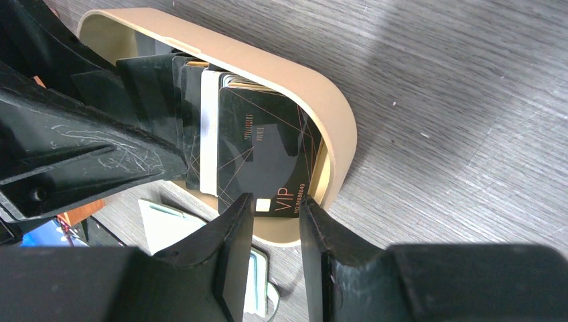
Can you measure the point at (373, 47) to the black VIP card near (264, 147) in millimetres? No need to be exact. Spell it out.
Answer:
Seventy-four millimetres
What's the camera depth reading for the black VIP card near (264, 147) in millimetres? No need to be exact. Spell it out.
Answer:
One hundred sixty-one millimetres
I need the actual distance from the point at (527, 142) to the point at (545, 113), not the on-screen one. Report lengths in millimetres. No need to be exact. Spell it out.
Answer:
Thirteen millimetres
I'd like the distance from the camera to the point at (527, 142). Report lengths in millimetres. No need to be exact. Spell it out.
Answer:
One hundred twenty-two millimetres
